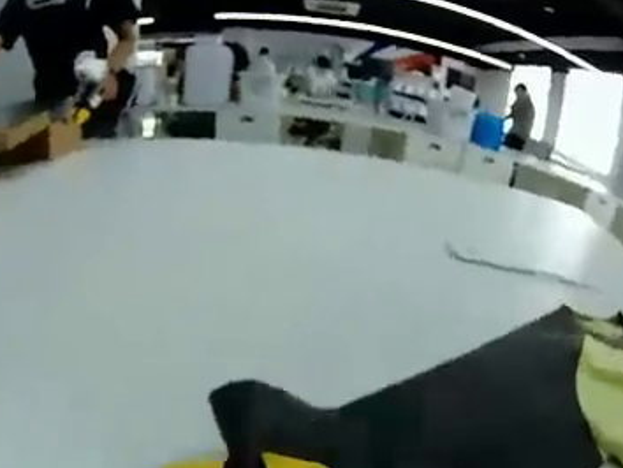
Measured from the camera, the surface at (342, 294) is 32.4 cm away.
Of the surface at (426, 424) and the surface at (368, 7), the one farther from the camera is the surface at (368, 7).
From the viewpoint of this photo, the surface at (347, 143) is 483.4 cm away.
The surface at (347, 143) lies at a distance from the surface at (525, 373) of about 477.3 cm.
